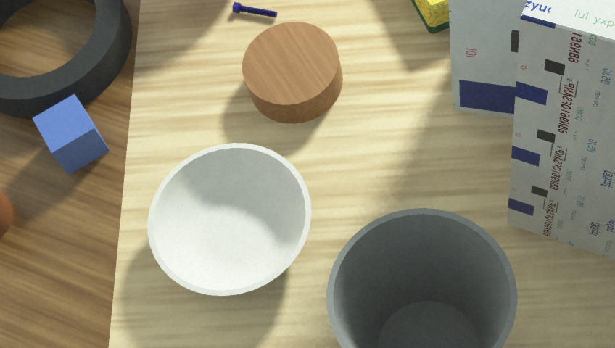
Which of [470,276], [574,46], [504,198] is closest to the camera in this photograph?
[574,46]

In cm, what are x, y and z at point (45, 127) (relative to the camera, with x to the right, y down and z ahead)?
(-14.9, -2.6, 59.1)

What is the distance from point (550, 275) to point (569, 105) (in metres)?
0.141

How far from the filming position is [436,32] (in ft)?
2.007

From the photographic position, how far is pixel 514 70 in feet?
1.759

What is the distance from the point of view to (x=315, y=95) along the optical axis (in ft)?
1.905

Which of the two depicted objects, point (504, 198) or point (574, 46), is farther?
point (504, 198)

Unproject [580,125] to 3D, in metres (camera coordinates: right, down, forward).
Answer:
(0.114, -0.020, 0.434)

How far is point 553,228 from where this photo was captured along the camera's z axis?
0.533 metres

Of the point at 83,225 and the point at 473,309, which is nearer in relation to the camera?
the point at 473,309

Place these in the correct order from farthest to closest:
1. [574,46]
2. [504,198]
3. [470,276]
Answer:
[504,198], [470,276], [574,46]

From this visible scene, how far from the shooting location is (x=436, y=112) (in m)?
0.590

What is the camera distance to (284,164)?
1.837 feet

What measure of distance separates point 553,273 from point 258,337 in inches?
6.16

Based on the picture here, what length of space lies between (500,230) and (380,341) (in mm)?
89

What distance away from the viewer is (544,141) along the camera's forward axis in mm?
458

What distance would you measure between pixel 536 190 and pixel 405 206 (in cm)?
8.6

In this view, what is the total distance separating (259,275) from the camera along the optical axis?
0.550m

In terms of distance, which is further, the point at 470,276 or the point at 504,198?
the point at 504,198

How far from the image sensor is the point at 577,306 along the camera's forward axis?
1.733ft

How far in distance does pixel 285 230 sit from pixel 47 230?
139 millimetres

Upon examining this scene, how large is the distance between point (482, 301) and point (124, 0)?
0.307 meters

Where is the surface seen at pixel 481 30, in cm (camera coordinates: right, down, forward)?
(8.6, -7.0, 51.1)
